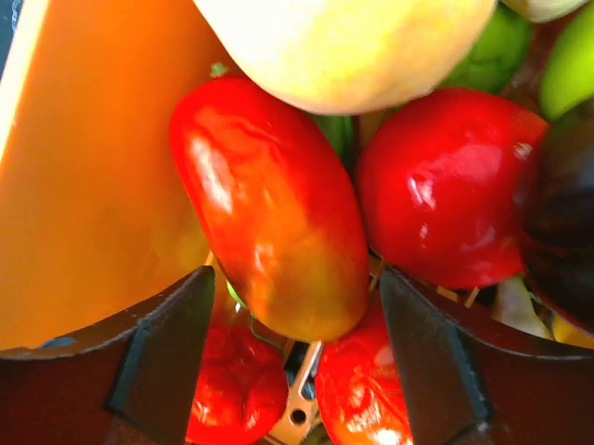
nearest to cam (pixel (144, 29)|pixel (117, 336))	pixel (117, 336)
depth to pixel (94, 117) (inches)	4
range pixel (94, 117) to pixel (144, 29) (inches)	1
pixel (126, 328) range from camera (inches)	3
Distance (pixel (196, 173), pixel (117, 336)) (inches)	2
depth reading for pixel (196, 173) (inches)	4
